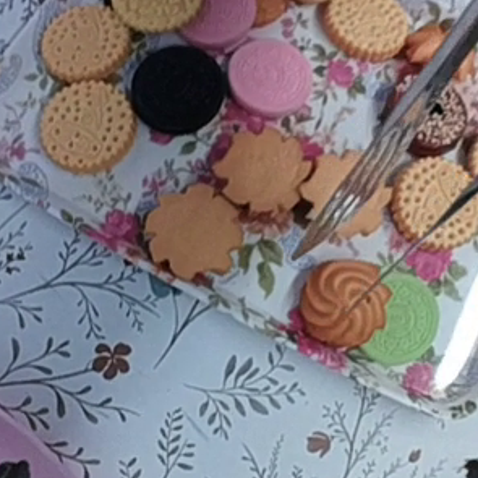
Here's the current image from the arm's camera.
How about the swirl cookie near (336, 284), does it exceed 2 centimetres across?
Yes.
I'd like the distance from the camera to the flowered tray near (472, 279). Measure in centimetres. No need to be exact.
Depth: 27 centimetres.
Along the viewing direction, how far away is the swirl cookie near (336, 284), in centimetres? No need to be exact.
24 centimetres from the camera.
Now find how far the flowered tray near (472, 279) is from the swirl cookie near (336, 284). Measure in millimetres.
80 millimetres or so.
